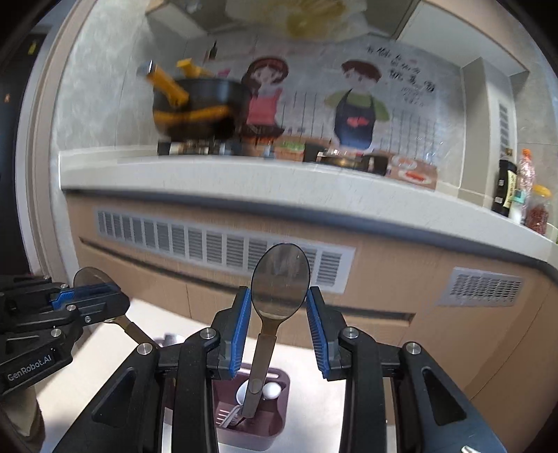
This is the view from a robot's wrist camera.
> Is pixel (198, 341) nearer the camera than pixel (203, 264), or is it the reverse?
Pixel (198, 341), I think.
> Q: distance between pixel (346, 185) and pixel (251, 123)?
Close to 0.701 meters.
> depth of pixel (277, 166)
0.264 meters or so.
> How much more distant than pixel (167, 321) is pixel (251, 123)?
0.402 meters farther.
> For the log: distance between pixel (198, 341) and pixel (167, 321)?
Straight line: 0.415 meters.
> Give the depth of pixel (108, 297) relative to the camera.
About 0.100 meters from the camera.
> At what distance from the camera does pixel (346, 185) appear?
0.255 meters.
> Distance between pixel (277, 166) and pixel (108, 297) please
Around 0.234 meters, point to point.
